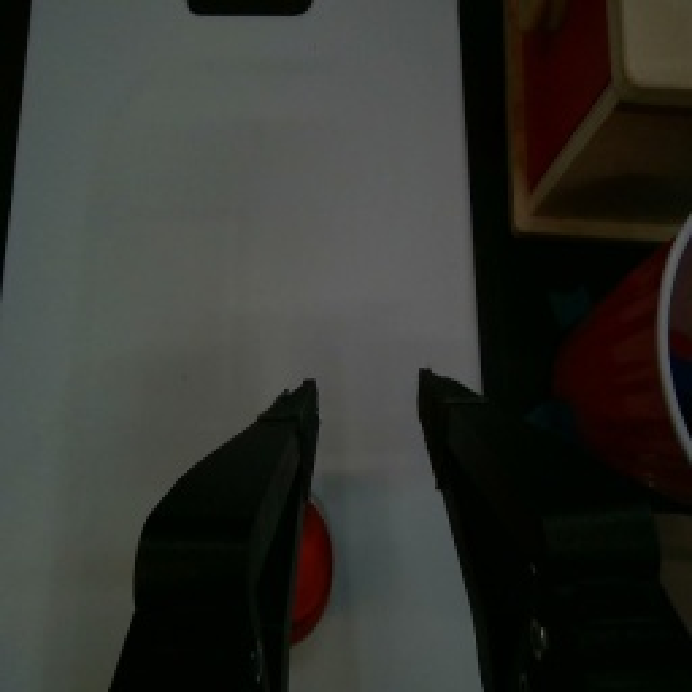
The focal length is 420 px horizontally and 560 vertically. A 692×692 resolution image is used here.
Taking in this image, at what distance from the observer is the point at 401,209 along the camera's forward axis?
232mm

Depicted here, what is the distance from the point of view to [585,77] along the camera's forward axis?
0.591ft

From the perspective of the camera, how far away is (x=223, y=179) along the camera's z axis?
0.757 feet

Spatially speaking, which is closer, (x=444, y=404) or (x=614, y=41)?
(x=444, y=404)

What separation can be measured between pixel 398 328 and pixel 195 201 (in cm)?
12.1

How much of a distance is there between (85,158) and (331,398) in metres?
0.168

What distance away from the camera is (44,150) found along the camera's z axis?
23.0cm

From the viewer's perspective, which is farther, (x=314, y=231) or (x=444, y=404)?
(x=314, y=231)

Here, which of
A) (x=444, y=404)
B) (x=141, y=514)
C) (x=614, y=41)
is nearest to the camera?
(x=444, y=404)

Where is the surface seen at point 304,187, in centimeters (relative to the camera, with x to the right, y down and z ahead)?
(-2.2, -6.5, 23.2)

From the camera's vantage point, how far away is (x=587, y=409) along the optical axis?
0.189 metres

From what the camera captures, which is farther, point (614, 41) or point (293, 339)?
point (293, 339)

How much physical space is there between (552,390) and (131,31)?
281 mm

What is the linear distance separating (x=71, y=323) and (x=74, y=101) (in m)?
0.097

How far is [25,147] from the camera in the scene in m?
0.230

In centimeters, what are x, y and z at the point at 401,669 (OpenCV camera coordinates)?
(2.7, 11.1, 19.3)

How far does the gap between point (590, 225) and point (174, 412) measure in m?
0.234

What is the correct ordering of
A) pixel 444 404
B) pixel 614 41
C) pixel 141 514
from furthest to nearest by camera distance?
pixel 141 514, pixel 614 41, pixel 444 404

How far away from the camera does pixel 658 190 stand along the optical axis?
20.9 cm

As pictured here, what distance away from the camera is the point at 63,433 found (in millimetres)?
206

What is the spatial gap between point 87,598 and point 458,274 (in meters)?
0.217

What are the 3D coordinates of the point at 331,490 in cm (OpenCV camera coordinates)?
(-0.6, 5.2, 20.6)

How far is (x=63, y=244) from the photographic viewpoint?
22.2 cm
